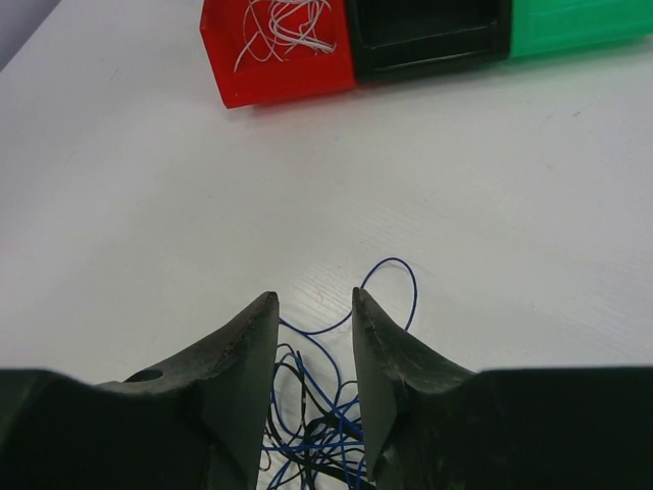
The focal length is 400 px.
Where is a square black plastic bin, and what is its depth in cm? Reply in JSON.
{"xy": [398, 50], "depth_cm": 31.7}
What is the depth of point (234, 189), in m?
0.36
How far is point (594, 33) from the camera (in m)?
0.29
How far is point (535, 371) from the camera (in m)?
0.03
